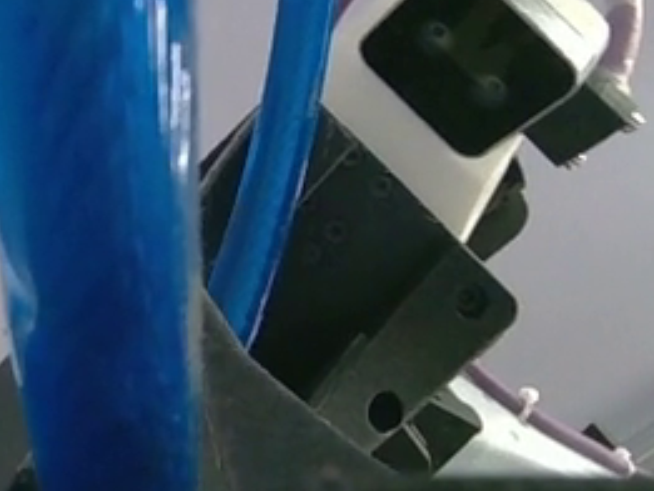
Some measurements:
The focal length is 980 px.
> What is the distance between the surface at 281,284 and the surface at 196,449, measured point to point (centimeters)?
15.5 cm
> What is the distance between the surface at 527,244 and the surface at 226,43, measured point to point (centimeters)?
29.2 cm
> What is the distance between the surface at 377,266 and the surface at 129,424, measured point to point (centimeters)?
16.5 cm
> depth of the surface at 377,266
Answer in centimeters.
23.5 cm
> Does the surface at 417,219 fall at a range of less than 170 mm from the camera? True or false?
false
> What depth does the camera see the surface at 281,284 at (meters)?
0.236 m
